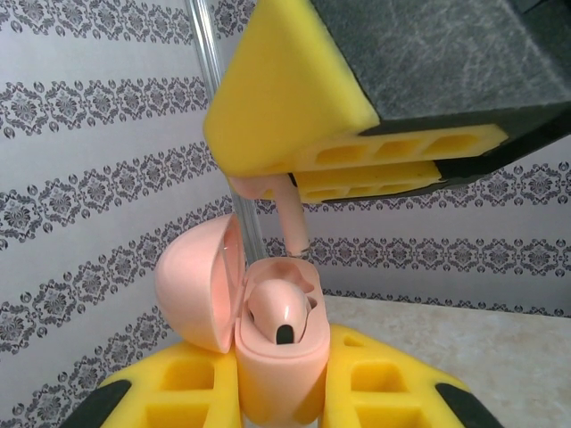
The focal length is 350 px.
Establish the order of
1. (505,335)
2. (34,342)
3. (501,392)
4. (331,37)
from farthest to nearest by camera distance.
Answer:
(505,335), (34,342), (501,392), (331,37)

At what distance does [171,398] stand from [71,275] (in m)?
0.555

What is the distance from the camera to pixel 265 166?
73mm

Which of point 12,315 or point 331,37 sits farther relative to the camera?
point 12,315

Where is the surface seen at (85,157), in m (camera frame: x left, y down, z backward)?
(0.305, -0.094, -0.547)

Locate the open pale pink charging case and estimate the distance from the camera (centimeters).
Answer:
(277, 356), 6.5 centimeters

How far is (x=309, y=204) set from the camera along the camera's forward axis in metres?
0.794

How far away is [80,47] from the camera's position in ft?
1.786

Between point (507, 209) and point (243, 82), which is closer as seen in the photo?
point (243, 82)

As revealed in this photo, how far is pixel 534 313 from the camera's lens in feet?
2.091

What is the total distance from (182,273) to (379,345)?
0.143 ft

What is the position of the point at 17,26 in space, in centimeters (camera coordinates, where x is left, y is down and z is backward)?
(35.6, -25.9, -47.3)

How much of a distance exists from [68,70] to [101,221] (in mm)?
235

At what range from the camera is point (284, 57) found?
0.207 feet

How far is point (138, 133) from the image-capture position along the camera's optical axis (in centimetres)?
63.2

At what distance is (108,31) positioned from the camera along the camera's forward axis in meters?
0.585

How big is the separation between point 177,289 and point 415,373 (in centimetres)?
4.7

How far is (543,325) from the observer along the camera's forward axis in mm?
547
